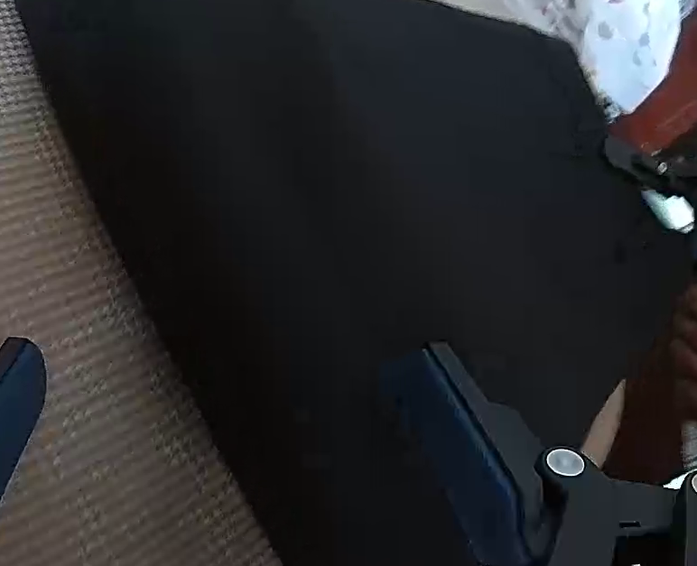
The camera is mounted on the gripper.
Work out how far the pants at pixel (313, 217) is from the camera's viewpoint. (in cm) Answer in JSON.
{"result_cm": 15.2}
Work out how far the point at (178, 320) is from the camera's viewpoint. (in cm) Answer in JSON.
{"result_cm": 13.5}
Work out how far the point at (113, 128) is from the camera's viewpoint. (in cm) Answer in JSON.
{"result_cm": 13.4}
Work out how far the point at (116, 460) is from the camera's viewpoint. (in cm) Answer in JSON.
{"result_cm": 12.0}
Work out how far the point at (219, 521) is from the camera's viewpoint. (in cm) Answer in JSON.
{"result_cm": 13.2}
